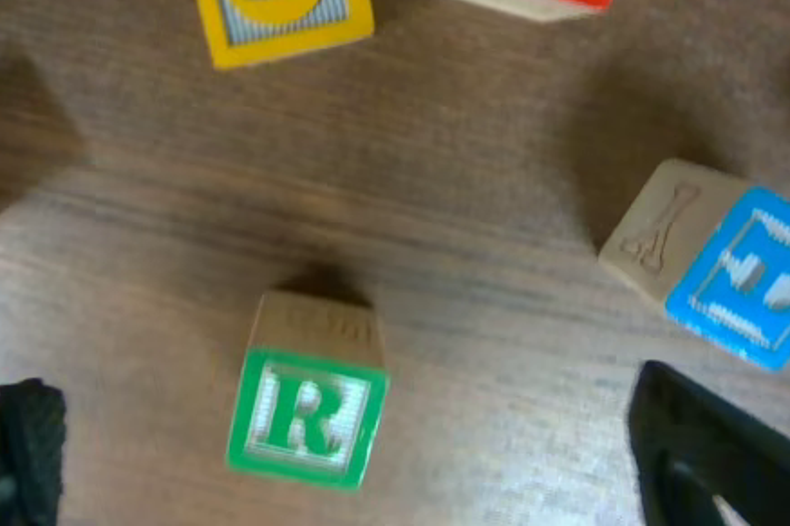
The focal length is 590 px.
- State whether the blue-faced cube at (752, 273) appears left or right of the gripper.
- right
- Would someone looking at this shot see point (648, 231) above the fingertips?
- yes
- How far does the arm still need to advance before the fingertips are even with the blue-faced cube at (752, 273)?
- 26 millimeters
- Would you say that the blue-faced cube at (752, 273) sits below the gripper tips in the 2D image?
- no
